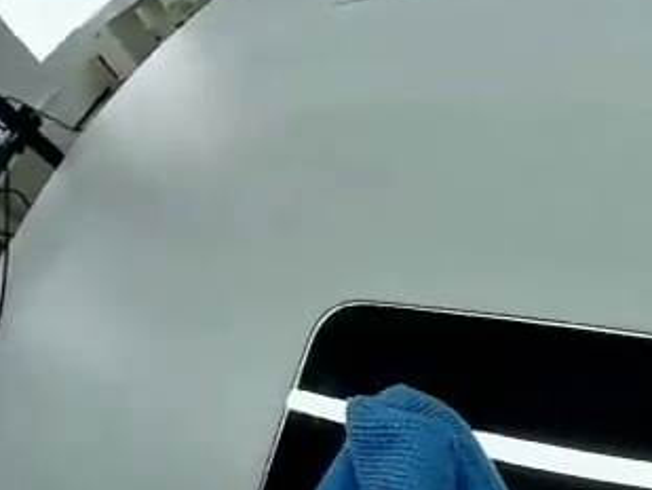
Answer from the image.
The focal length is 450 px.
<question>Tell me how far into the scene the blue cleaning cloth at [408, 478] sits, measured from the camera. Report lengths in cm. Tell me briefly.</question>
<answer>The distance from the camera to the blue cleaning cloth at [408, 478] is 9.1 cm.</answer>
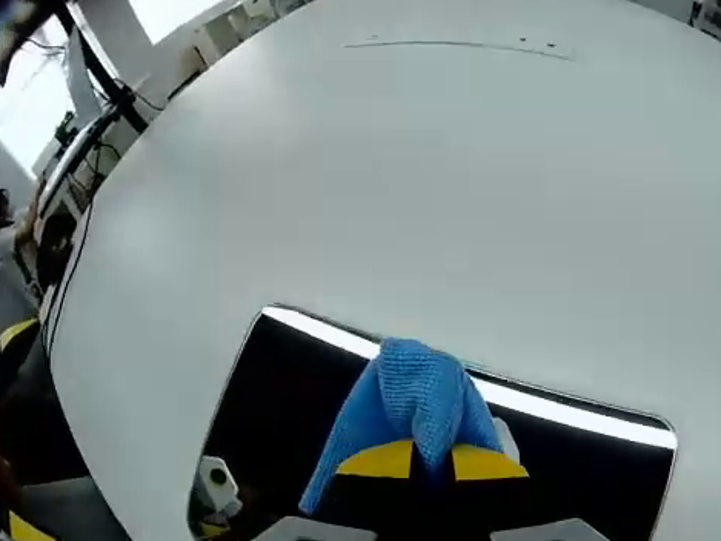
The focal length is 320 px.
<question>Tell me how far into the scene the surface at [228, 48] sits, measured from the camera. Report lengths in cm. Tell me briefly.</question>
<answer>The distance from the camera to the surface at [228, 48] is 327.2 cm.</answer>
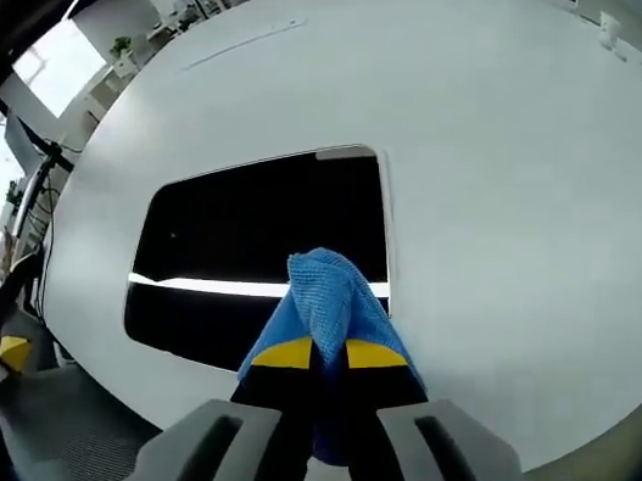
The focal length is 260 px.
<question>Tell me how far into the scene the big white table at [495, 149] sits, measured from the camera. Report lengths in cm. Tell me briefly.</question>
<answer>The distance from the camera to the big white table at [495, 149] is 15.2 cm.</answer>
